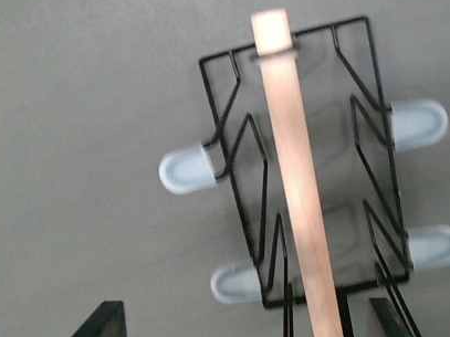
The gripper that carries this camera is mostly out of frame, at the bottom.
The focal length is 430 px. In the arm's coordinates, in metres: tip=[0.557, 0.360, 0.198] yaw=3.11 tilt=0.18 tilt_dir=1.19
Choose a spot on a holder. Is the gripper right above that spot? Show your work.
Holder: pixel (391, 187)
Where the gripper would land: (259, 270)
Gap right in the picture ≈ 0.095 m
Gap up in the picture ≈ -0.007 m (as if seen from straight overhead; perspective puts the point's pixel above the landing spot)
Picture right, in the arm's axes = (cos(yaw), sin(yaw)) = (cos(3.11), sin(3.11)) = (-1.000, 0.032)
Picture up, in the arm's axes = (-sin(yaw), cos(yaw)) = (-0.032, -1.000)
Move = gap right * picture right + gap up * picture up = 0.095 * (-1.000, 0.032) + (-0.007) * (-0.032, -1.000) = (-0.095, 0.010) m
Goal = tip + move = (0.557, 0.360) + (-0.095, 0.010) = (0.462, 0.370) m
Distance to move = sqrt((-0.095)^2 + 0.010^2) = 0.096 m
Lined up (within 0.02 m)? 0.096 >= 0.02, so no
